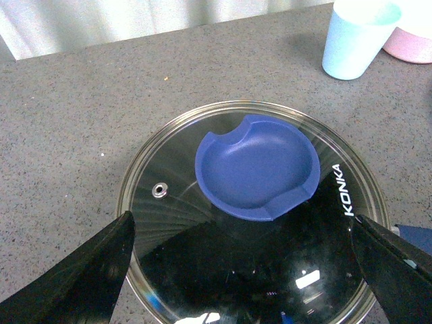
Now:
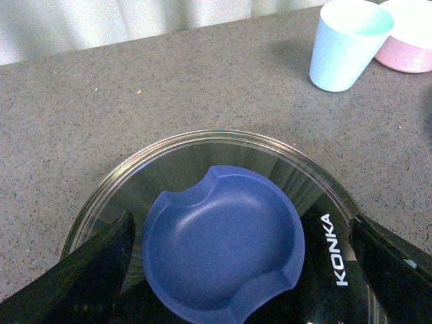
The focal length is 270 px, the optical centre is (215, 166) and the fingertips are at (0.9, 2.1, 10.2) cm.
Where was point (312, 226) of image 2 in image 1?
[324, 173]
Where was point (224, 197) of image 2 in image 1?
[256, 138]
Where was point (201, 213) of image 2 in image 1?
[238, 149]
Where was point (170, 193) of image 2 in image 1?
[214, 134]
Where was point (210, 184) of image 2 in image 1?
[245, 128]
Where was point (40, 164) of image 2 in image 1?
[80, 139]
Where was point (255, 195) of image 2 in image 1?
[281, 136]
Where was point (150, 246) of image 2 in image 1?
[202, 170]
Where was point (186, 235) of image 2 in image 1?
[227, 163]
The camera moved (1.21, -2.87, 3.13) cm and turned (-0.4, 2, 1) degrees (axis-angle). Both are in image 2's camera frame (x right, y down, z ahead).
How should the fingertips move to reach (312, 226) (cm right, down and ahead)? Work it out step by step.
Same point in image 1: (324, 173)
Lens distortion: small
With the camera's turn undone = (324, 173) rotated by (0.4, -2, -1) degrees = (313, 169)
Parallax in y = 169 - 226 = -57 px
Pixels from centre = 169 - 166 = 3 px
Depth = (focal length * move down - pixels from centre * move ahead) / parallax = (270 * (-2.87) - 3 * 3.13) / (-57) = (-774.9 - 9.39) / (-57) = -784.29 / (-57) = 13.8 cm
Right of the camera = (x - centre x) * depth / focal length = (312 - 215) * 13.8 / 270 = 5.0 cm
Down from the camera = (y - centre y) * depth / focal length = (226 - 166) * 13.8 / 270 = 3.1 cm
Offset = (right, down, depth) - fingertips = (5.0, 3.1, 13.8) - (0.9, 2.1, 10.2) = (4.1, 1.0, 3.6) cm
If I closed now, would that point be between the fingertips? no
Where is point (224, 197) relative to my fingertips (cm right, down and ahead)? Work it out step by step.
Same point in image 1: (256, 138)
Lens distortion: small
With the camera's turn undone = (256, 138) rotated by (0.4, -2, -1) degrees = (246, 136)
Parallax in y = 136 - 197 = -61 px
Pixels from centre = 136 - 166 = -30 px
Depth = (focal length * move down - pixels from centre * move ahead) / parallax = (270 * (-2.87) - (-30) * 3.13) / (-61) = (-774.9 - (-93.9)) / (-61) = -681 / (-61) = 11.2 cm
Right of the camera = (x - centre x) * depth / focal length = (224 - 215) * 11.2 / 270 = 0.4 cm
Down from the camera = (y - centre y) * depth / focal length = (197 - 166) * 11.2 / 270 = 1.3 cm
Offset = (right, down, depth) - fingertips = (0.4, 1.3, 11.2) - (0.9, 2.1, 10.2) = (-0.5, -0.8, 1.0) cm
If I closed now, would that point be between the fingertips? maybe
